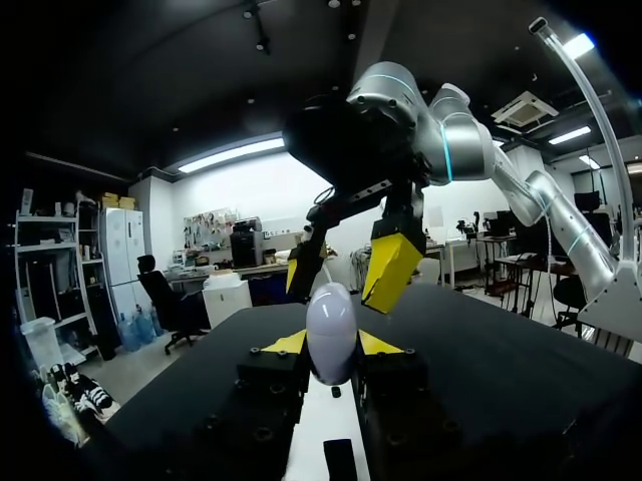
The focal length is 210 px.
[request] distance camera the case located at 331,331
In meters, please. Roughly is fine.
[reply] 0.1 metres
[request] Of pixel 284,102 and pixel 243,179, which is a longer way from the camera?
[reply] pixel 243,179
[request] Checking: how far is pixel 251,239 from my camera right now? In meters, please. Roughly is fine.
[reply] 2.6 metres
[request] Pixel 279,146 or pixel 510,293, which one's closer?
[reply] pixel 510,293
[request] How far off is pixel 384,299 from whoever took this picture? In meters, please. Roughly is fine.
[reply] 0.1 metres
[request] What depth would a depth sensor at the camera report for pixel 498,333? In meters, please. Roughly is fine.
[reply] 0.3 metres
